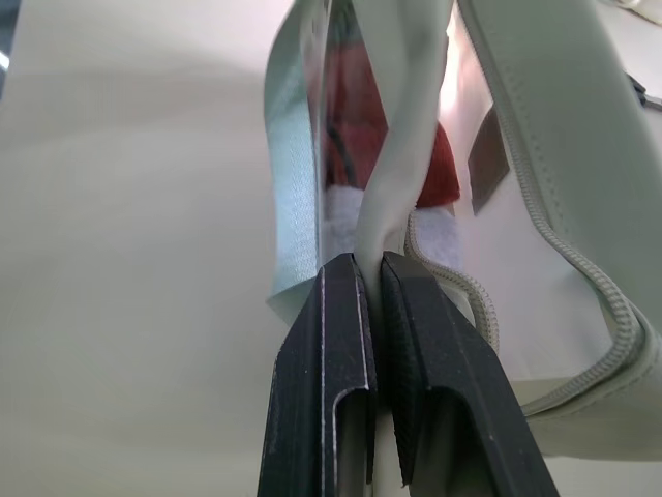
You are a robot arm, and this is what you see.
Does this frame include the zipper teeth? Yes or no?
Yes
